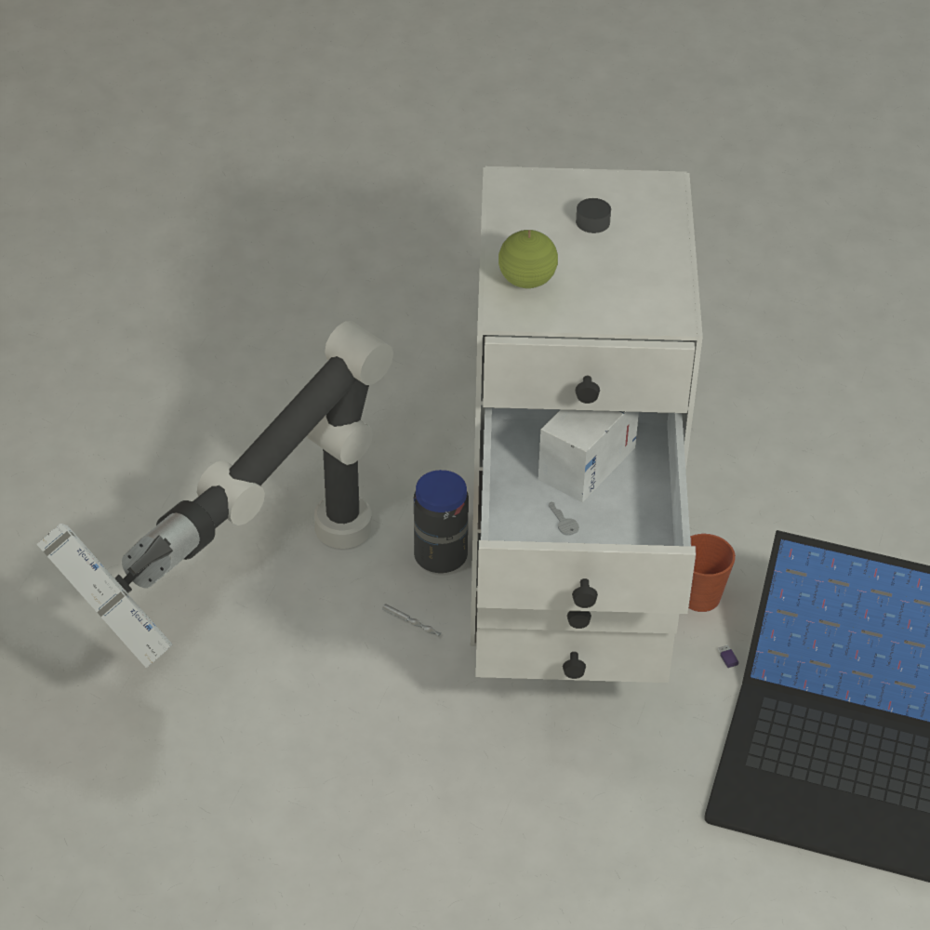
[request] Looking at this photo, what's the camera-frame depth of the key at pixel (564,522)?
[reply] 2.35 m
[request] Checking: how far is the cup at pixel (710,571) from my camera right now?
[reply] 2.71 m
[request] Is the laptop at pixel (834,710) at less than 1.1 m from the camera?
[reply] no
